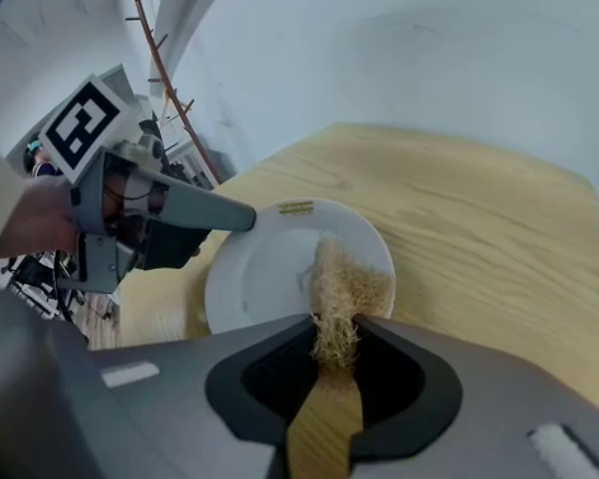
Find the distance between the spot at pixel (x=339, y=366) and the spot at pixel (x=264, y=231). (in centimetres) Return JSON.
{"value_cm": 12.3}
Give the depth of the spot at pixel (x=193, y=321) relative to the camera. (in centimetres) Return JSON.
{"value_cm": 18.5}
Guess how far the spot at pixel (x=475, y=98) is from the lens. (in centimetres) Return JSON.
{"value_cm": 18.1}
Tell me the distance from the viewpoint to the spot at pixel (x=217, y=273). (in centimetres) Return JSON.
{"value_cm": 17.5}
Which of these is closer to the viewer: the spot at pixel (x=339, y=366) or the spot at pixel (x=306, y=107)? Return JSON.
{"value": "spot at pixel (x=339, y=366)"}
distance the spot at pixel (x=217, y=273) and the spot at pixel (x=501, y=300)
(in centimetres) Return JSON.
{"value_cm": 23.7}
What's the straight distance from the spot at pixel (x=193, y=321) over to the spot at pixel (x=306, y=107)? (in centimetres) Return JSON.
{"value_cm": 59.1}
